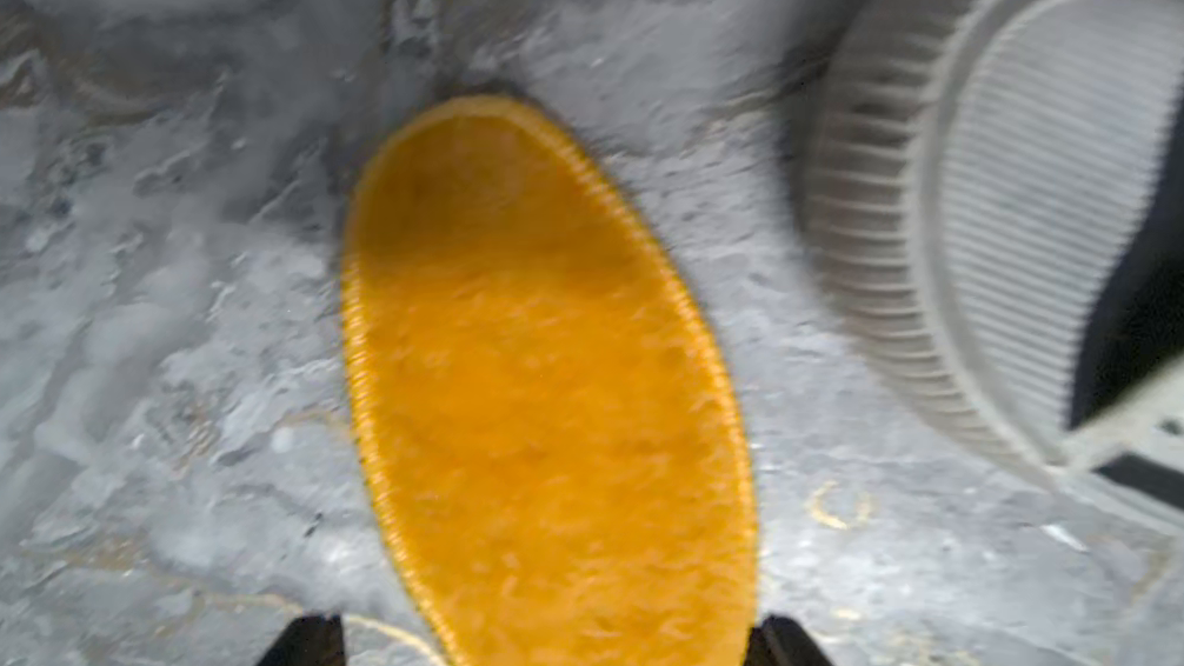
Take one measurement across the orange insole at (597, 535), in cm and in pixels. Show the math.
Physical size ≈ 7.5 cm
Edge pixels: (402, 577), (753, 503)
Size in pixels = √((753 - 402)² + (577 - 503)²) = 359 px
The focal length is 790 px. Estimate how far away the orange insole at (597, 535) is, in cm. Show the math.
Distance from the camera = focal length × physical size / size in pixels = 790 × 7.5 / 359 = 16.5 cm
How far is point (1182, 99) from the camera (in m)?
0.13
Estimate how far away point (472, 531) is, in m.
0.16
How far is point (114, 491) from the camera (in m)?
0.17
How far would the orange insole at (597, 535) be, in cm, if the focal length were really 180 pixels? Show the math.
Distance from the camera = focal length × physical size / size in pixels = 180 × 7.5 / 359 = 3.8 cm
